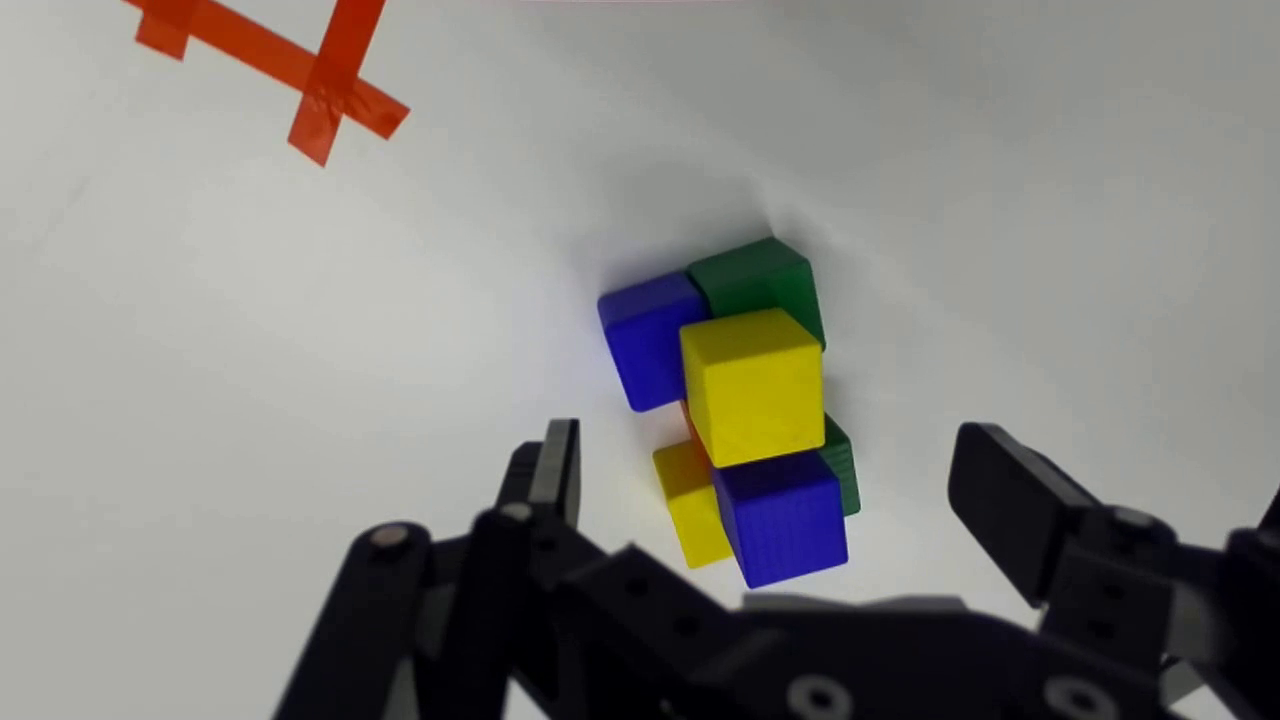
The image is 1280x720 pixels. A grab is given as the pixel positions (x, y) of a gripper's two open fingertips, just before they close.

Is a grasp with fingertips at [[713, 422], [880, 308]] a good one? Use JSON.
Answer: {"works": false, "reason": "finger_hits_object"}

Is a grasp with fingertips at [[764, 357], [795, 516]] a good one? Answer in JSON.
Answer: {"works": false, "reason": "finger_hits_object"}

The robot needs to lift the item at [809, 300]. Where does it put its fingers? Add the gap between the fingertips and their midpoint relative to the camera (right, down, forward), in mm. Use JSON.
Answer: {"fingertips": [[664, 421], [826, 358]], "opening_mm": 78, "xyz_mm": [52, 14, 308]}

